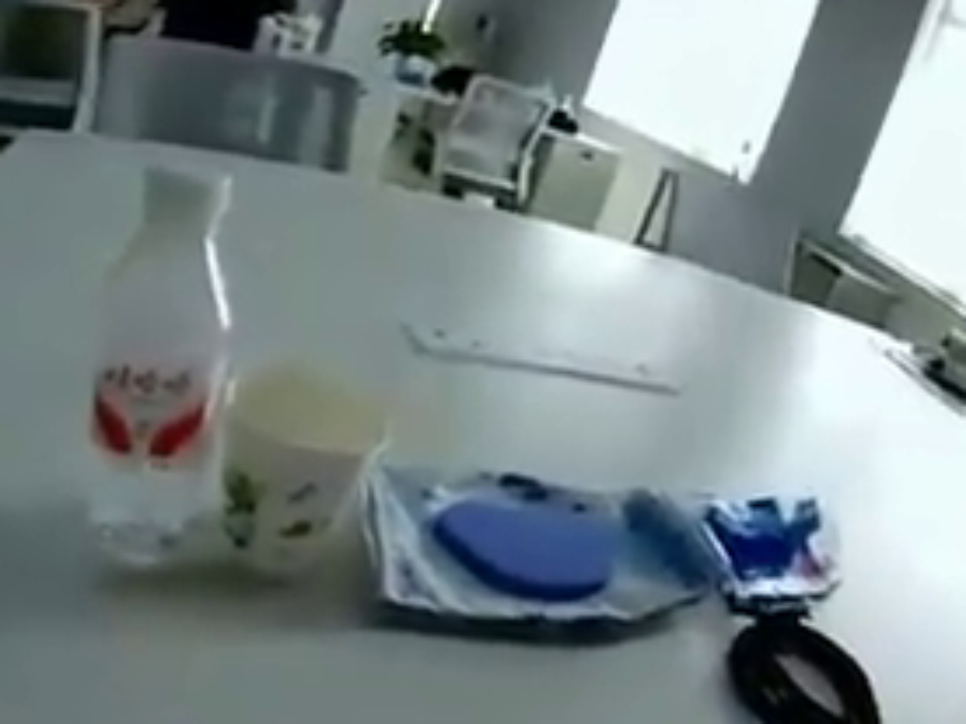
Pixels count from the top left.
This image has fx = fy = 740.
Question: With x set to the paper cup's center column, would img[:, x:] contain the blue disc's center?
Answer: yes

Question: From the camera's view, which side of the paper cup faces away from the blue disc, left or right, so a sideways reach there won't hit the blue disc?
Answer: left

